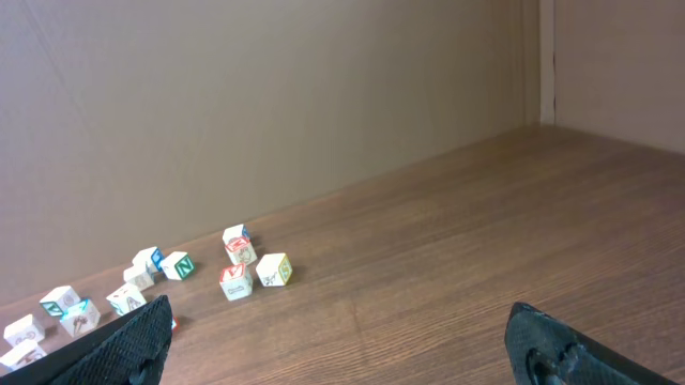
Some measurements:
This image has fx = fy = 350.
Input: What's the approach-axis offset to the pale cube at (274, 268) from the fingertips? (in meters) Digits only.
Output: 0.27
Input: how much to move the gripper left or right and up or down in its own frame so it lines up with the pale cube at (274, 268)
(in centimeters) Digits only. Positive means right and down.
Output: (-8, 19)
